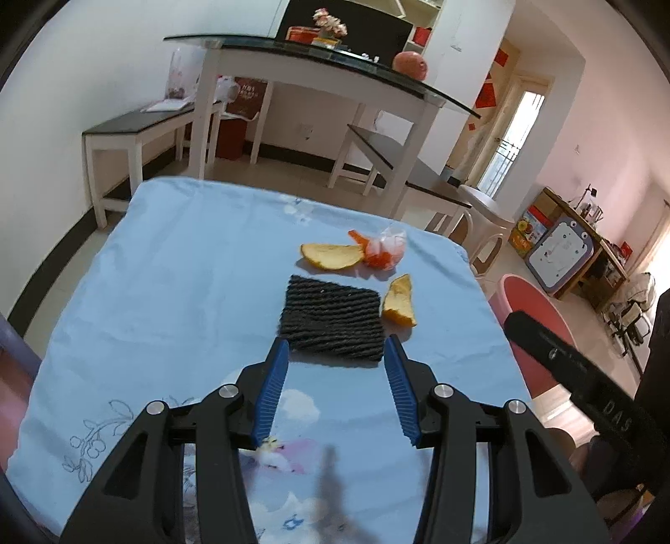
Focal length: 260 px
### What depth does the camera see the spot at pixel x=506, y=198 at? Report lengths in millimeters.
~2257 millimeters

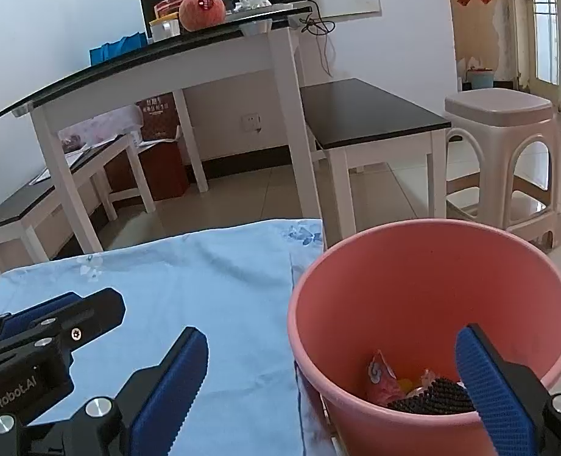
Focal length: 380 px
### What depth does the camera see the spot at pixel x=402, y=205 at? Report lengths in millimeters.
~1400 millimeters

